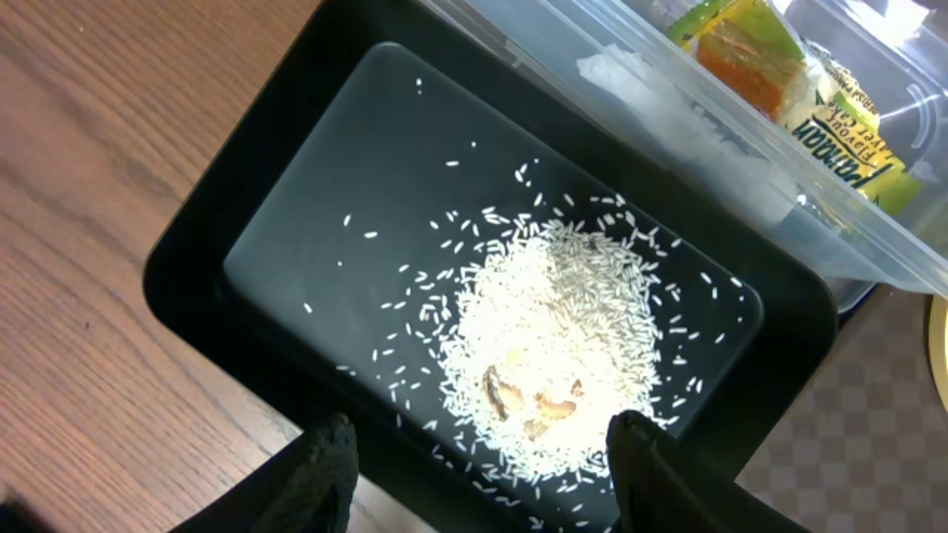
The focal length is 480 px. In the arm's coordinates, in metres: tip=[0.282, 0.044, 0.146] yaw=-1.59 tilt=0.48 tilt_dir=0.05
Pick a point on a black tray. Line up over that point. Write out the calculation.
Black tray: at (261, 353)
Going straight down, the gripper lands at: (485, 341)
Gap right in the image: about -0.117 m
Gap up in the image: about -0.008 m
Image right, in the arm's axes = (cos(yaw), sin(yaw)) = (cos(-1.59), sin(-1.59)) = (-0.019, -1.000)
Image up, in the arm's axes = (-sin(yaw), cos(yaw)) = (1.000, -0.019)
Move = gap right * image right + gap up * image up = -0.117 * (-0.019, -1.000) + (-0.008) * (1.000, -0.019) = (-0.006, 0.117) m
New position = tip + move = (0.282, 0.044) + (-0.006, 0.117) = (0.276, 0.161) m
Length of the move = sqrt((-0.006)^2 + 0.117^2) = 0.117 m
Lined up to begin with (within 0.02 m)? 0.117 >= 0.02, so no
